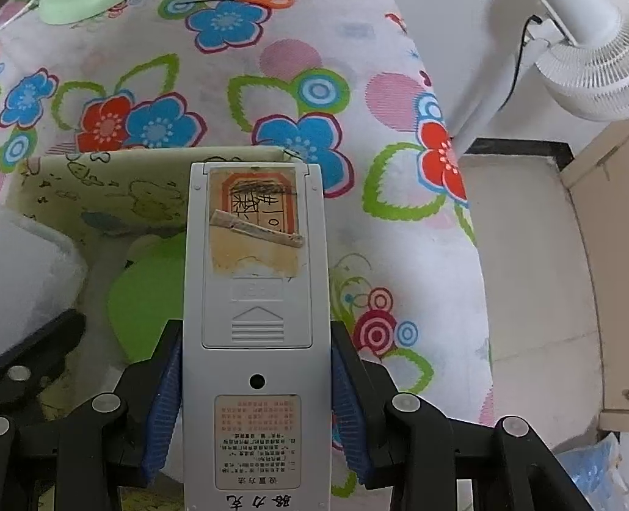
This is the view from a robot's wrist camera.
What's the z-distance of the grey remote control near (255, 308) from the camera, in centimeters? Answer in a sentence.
The grey remote control near (255, 308) appears at a camera distance of 10.8 cm.

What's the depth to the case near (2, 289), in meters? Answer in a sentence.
The z-distance from the camera to the case near (2, 289) is 0.109 m.

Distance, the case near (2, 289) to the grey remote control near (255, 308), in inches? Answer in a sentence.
The real-world distance between the case near (2, 289) and the grey remote control near (255, 308) is approximately 4.0 in.

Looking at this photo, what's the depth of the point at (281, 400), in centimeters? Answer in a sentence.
The camera sees the point at (281, 400) at a depth of 10.2 cm.

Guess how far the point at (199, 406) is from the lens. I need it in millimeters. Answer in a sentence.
Looking through the camera, the point at (199, 406) is about 98 mm away.

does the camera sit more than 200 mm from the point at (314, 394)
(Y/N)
N

